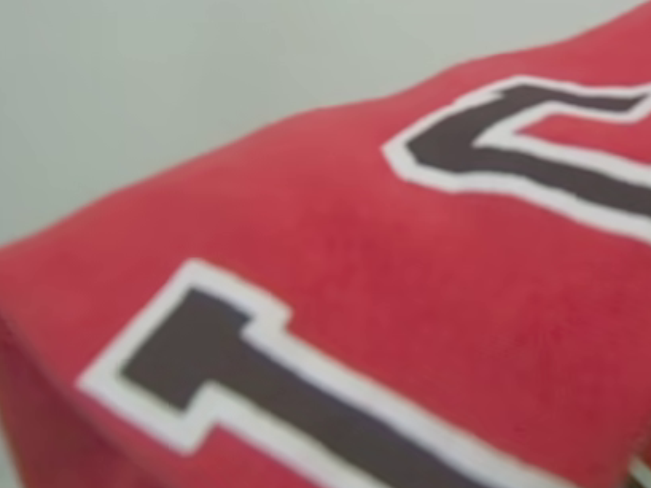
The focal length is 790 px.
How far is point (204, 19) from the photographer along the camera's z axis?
0.65 metres

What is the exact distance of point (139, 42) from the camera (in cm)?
68.6

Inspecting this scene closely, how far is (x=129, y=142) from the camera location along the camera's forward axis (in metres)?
0.74

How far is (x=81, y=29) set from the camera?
70.4cm

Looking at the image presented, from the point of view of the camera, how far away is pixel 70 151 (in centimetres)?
76.8

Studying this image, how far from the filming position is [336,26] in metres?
0.61

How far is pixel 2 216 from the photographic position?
84.0 cm

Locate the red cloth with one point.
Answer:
(444,310)
